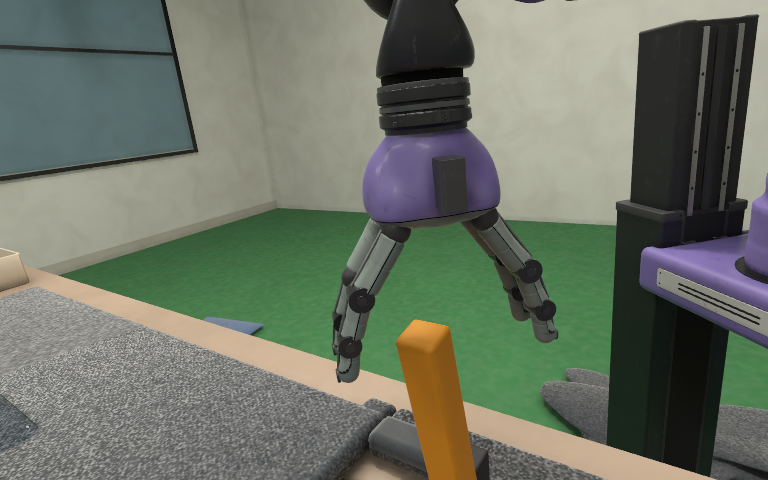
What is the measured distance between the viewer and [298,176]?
598.3cm

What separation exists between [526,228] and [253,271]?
98.47 inches

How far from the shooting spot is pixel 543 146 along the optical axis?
13.320ft

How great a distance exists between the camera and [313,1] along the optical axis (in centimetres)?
502.9

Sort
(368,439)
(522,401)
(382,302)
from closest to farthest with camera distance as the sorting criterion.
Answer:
1. (368,439)
2. (522,401)
3. (382,302)

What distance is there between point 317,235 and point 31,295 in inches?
138.32

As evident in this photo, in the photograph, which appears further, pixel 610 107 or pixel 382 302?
pixel 610 107

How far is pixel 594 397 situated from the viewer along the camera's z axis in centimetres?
167.0

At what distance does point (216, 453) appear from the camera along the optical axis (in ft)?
1.71

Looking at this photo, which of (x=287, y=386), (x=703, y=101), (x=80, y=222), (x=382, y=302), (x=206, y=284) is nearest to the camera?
(x=287, y=386)

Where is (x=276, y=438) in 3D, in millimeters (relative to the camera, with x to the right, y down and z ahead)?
(-131, 242, 534)

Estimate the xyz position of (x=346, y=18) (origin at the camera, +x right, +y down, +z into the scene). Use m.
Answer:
(-0.415, -2.450, 4.849)

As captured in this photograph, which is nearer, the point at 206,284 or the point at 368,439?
the point at 368,439

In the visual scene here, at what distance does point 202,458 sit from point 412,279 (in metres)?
2.69

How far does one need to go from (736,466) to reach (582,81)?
3.19 meters

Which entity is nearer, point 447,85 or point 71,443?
point 447,85

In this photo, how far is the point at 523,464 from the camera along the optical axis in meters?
0.47

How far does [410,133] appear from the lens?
0.871 feet

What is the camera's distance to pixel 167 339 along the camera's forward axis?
82.4 centimetres

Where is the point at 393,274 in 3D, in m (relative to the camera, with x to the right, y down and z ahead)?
(0.072, 0.261, 3.313)

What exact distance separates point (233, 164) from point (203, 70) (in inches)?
45.96

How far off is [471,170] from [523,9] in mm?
4225

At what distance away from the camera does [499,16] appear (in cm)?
395.1
